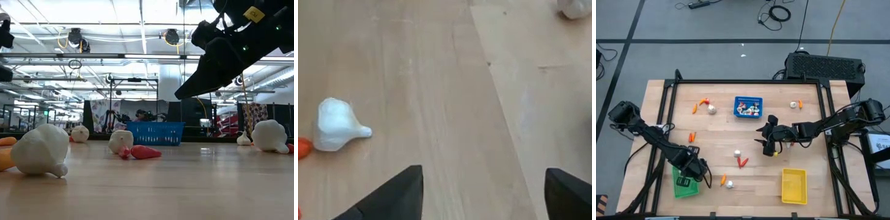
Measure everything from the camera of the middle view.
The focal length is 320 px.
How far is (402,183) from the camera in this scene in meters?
0.087

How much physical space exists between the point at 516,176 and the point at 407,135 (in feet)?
0.280

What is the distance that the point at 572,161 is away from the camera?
23.1cm

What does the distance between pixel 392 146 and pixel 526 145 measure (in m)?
0.101

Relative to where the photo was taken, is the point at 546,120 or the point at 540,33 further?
the point at 540,33

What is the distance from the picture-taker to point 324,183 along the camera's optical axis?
207 millimetres

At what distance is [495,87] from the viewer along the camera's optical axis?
10.74 inches

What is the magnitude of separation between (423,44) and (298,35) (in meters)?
0.115

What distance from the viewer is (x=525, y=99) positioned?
267mm

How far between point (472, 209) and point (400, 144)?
0.231ft

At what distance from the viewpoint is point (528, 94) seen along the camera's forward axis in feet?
0.888

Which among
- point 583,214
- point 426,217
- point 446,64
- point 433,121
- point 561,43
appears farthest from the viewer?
point 561,43

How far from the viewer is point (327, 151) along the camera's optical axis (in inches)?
8.75

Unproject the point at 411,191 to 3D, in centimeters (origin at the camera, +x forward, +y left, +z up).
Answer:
(8.4, 0.9, -2.2)

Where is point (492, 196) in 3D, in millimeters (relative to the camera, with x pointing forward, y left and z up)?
(209, -32, -59)

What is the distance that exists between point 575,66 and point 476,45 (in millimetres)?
97

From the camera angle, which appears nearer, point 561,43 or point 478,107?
point 478,107

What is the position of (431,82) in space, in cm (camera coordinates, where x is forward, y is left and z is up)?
(27.1, 1.1, 2.3)

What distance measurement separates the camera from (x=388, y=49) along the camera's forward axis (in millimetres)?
293

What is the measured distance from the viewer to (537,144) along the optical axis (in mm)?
239

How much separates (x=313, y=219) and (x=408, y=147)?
7.6 cm

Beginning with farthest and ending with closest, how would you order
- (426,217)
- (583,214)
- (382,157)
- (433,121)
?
1. (433,121)
2. (382,157)
3. (426,217)
4. (583,214)

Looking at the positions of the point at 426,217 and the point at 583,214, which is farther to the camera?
the point at 426,217
